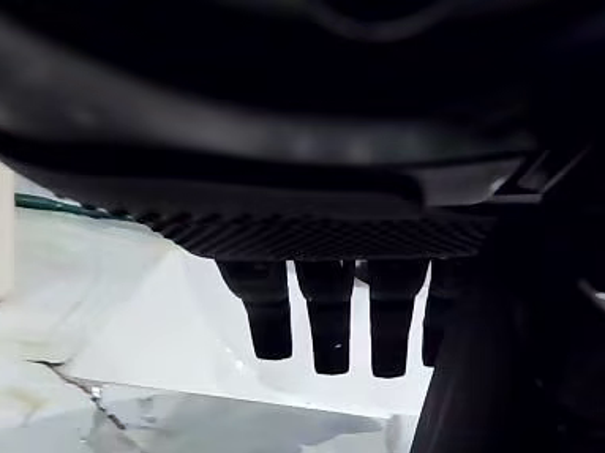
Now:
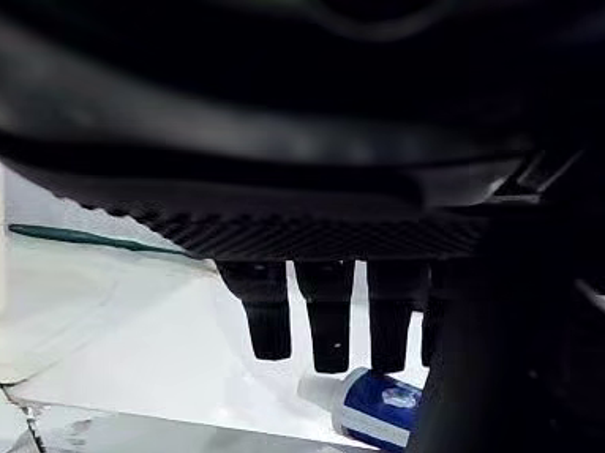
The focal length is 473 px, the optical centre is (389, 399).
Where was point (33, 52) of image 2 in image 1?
on the gripper
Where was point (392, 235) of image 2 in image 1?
on the gripper
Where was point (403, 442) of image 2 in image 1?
hidden
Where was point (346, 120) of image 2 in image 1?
on the gripper
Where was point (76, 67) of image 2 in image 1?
on the gripper
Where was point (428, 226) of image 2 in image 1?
on the gripper
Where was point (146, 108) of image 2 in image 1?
on the gripper
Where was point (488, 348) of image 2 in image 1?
on the gripper
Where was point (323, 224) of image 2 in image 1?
on the gripper
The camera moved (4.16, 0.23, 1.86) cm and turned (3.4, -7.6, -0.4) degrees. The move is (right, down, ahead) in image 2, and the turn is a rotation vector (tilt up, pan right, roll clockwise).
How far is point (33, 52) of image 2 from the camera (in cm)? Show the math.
Same point in image 1: it moves with the camera, so can't triangulate
Estimated depth ≈ 3.9 cm
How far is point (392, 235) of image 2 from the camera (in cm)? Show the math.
Same point in image 1: it moves with the camera, so can't triangulate
Estimated depth ≈ 6.4 cm
